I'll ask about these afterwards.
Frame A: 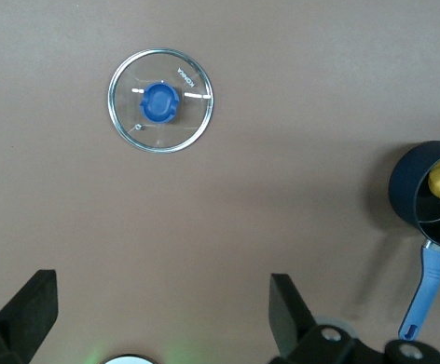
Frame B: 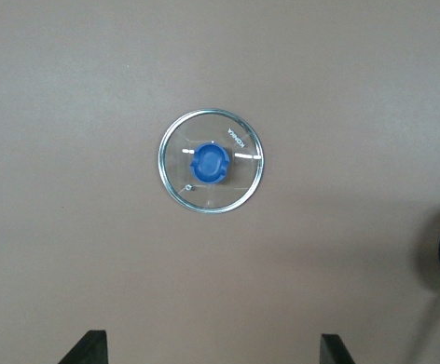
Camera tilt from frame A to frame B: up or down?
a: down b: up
b: up
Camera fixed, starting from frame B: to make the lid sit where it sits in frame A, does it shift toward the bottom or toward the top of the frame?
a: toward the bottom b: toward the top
b: toward the top
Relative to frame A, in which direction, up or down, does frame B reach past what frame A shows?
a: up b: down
a: up
